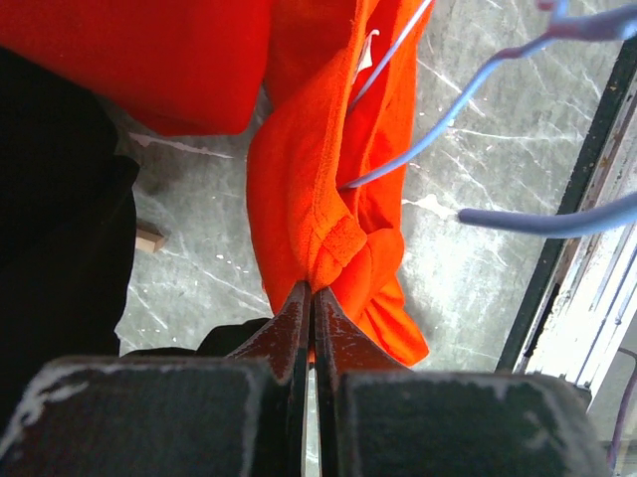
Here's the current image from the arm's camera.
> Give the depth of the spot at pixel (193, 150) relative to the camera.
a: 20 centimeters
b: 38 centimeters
b
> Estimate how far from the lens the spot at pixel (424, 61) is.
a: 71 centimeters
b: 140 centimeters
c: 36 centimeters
c
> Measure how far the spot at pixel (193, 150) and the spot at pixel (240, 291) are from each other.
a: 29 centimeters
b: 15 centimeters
b
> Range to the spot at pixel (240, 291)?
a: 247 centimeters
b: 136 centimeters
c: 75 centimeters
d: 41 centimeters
d
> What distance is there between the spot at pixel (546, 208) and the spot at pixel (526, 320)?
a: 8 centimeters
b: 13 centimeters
b
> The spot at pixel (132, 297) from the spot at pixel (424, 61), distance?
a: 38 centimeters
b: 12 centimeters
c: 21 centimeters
a
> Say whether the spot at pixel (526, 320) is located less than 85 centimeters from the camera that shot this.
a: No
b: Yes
b
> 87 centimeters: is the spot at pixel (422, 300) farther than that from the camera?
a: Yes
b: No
b
